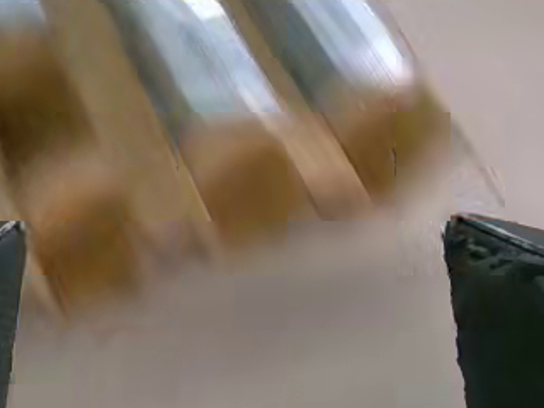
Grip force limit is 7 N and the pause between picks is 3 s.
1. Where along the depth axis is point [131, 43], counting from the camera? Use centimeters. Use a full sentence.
Point [131, 43] sits 19.1 cm from the camera.
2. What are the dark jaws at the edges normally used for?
They are normally used for grasping and holding objects.
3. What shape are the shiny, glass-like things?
They look long and rounded, like cylinders.
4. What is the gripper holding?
Nothing visible
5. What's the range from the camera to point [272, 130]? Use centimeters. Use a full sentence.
Point [272, 130] sits 18.9 cm from the camera.
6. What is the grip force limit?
7 N
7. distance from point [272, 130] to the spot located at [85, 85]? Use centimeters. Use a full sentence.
The straight-line distance between point [272, 130] and the spot located at [85, 85] is 5.5 cm.
